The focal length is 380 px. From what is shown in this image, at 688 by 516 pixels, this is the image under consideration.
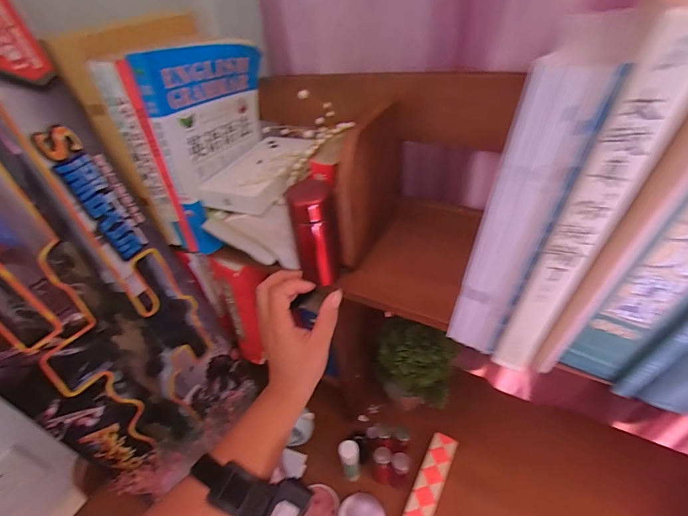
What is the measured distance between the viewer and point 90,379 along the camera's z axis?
0.455 m

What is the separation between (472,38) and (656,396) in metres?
0.396

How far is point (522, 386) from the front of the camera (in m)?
0.831

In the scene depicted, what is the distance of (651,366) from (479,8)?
0.380 metres

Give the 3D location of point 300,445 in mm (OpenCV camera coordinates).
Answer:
(-72, 314, 626)

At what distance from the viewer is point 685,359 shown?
27.7 cm

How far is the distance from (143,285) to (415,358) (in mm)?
376

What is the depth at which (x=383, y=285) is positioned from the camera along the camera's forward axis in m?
0.461

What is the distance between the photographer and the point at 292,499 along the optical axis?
0.341 meters

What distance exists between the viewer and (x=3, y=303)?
38.3 cm

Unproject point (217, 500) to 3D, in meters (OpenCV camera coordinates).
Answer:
(-0.109, 0.209, 0.323)

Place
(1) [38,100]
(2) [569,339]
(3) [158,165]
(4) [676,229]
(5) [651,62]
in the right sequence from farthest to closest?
(3) [158,165] → (1) [38,100] → (2) [569,339] → (4) [676,229] → (5) [651,62]

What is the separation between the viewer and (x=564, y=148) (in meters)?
0.228

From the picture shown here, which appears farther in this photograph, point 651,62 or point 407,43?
point 407,43

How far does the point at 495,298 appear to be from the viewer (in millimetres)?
321

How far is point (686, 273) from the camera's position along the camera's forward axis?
24.9cm

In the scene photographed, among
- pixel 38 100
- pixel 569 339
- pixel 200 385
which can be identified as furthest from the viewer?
pixel 200 385

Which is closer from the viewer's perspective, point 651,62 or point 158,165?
point 651,62

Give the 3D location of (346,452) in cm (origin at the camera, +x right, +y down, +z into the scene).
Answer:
(0.4, 28.6, 55.1)

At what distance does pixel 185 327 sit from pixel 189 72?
1.192 feet

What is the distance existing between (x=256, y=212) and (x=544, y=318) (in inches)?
13.25

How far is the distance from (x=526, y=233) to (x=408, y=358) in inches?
11.33

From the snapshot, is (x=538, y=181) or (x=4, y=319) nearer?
(x=538, y=181)
